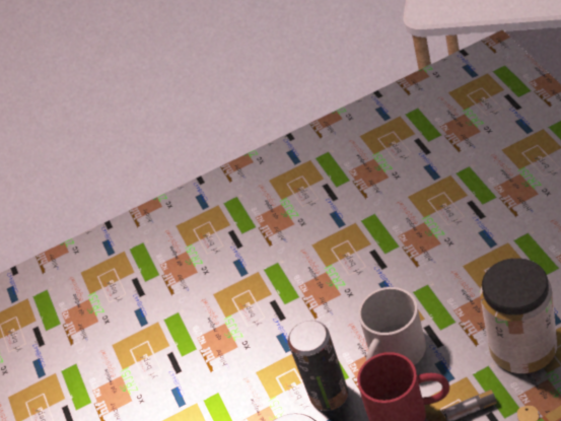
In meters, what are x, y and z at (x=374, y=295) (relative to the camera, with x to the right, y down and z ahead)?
(0.124, 0.112, 1.493)

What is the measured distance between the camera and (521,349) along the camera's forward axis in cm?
140.7

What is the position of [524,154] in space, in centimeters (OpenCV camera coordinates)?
(36.7, -8.4, 170.6)

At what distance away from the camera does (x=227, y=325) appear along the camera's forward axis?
161.7cm

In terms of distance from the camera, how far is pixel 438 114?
5.930 ft

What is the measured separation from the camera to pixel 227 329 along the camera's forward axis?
1.612 meters

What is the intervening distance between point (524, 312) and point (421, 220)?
33.6 cm

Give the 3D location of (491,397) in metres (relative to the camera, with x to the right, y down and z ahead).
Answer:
(0.264, 0.233, 1.420)

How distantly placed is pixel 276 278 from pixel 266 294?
0.102 feet

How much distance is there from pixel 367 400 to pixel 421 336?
0.144 metres

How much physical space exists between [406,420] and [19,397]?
566 mm

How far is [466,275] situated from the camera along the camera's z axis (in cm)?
157.9

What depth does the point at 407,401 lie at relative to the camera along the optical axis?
1.379m

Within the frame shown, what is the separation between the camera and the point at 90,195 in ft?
9.307

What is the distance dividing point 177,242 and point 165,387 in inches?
10.41

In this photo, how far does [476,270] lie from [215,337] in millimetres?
377

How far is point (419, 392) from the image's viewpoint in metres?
1.404

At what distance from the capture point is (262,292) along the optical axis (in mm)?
1643
